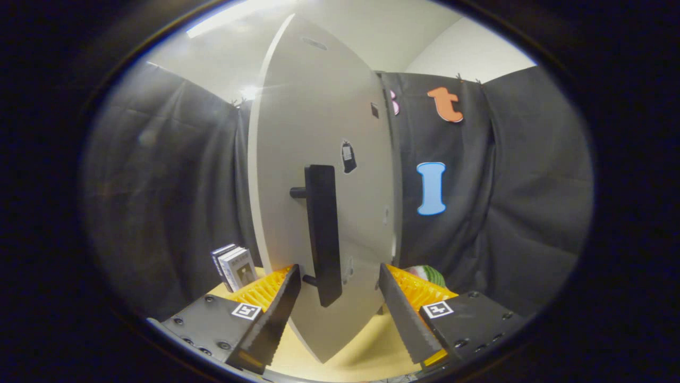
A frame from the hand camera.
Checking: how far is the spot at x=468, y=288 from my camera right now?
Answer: 79.6 centimeters
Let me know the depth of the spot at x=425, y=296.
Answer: 8.4 centimeters
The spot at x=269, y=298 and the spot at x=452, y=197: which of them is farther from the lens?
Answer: the spot at x=452, y=197
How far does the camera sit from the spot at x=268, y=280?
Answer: 10.7 centimeters
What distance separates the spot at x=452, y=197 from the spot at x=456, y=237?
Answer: 25.3 centimeters
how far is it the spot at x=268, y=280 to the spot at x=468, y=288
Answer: 128.9 centimeters
